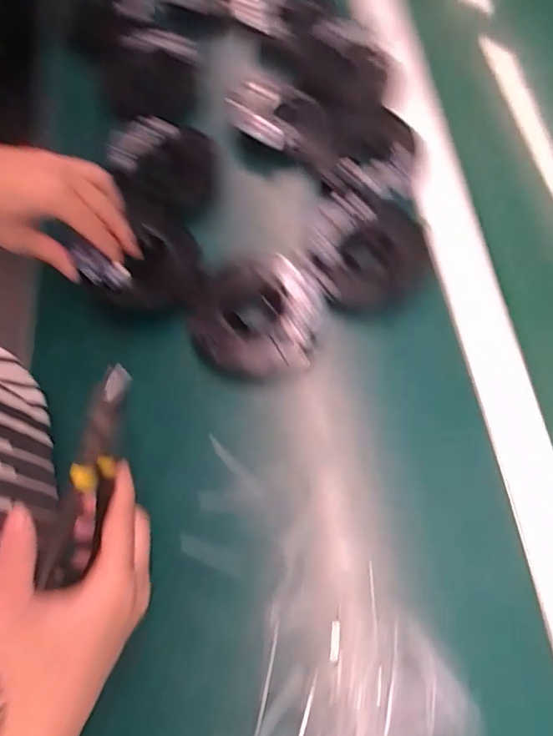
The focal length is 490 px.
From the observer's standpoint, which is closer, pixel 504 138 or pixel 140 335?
pixel 140 335

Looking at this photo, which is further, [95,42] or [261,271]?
[95,42]

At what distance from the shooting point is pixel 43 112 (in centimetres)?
65.9

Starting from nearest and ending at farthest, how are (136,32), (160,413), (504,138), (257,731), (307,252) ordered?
(257,731) < (160,413) < (307,252) < (136,32) < (504,138)

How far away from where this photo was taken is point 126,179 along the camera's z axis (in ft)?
1.440

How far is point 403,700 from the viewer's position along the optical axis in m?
0.296

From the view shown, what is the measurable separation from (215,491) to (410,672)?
166 millimetres

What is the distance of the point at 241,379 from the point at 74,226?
0.161 metres

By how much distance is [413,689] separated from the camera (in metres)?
0.298

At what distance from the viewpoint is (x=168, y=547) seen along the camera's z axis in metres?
0.336

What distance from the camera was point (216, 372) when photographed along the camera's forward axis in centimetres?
38.2

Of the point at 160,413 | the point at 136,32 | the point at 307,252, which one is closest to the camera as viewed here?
the point at 160,413

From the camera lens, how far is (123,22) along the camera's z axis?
20.00 inches

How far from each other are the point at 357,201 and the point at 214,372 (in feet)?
0.607

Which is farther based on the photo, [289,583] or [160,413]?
[160,413]

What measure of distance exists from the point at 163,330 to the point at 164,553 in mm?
165

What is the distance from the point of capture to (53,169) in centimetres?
32.2

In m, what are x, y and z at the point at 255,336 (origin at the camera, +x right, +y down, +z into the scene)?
(-0.017, -0.024, 0.385)

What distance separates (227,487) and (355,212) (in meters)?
0.244

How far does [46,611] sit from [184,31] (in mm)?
539

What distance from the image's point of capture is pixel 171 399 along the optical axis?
0.375m

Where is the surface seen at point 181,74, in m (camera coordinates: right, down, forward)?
(-0.096, -0.296, 0.497)

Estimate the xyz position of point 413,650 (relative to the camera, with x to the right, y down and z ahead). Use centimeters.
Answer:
(8.5, 17.5, 30.5)
